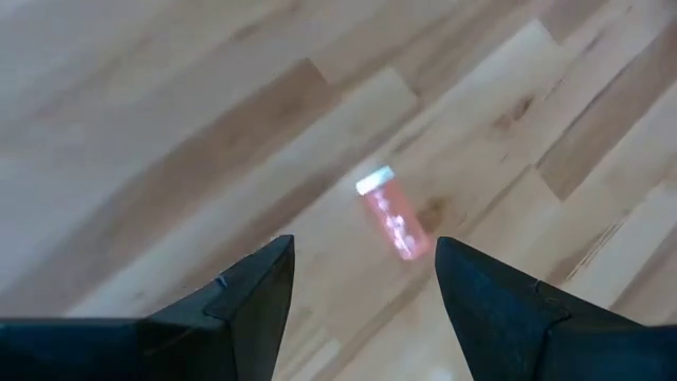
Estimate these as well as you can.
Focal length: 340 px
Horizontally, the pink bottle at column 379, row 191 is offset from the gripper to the right.
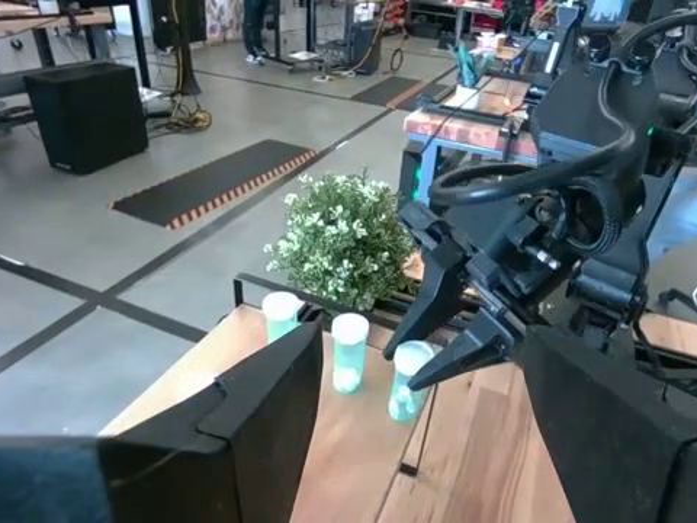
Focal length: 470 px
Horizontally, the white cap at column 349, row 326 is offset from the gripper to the left.
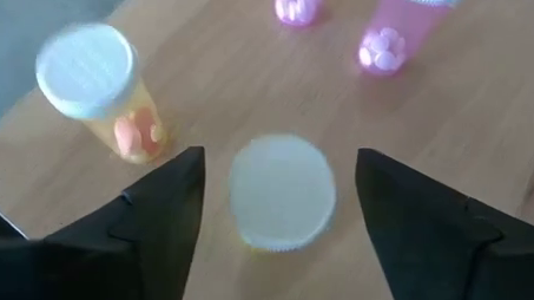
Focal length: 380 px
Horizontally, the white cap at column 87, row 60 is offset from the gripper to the left.
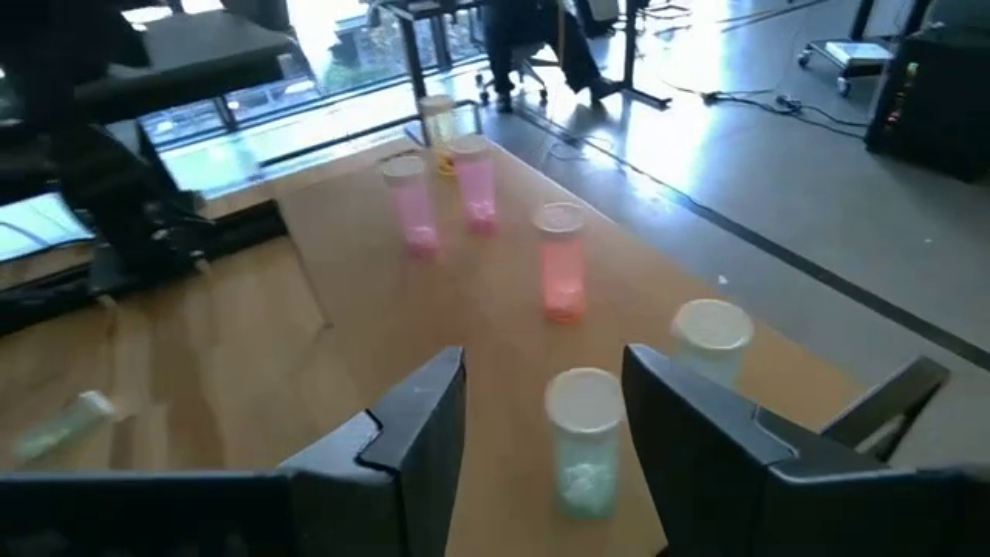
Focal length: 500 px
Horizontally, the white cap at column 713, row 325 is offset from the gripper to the right.
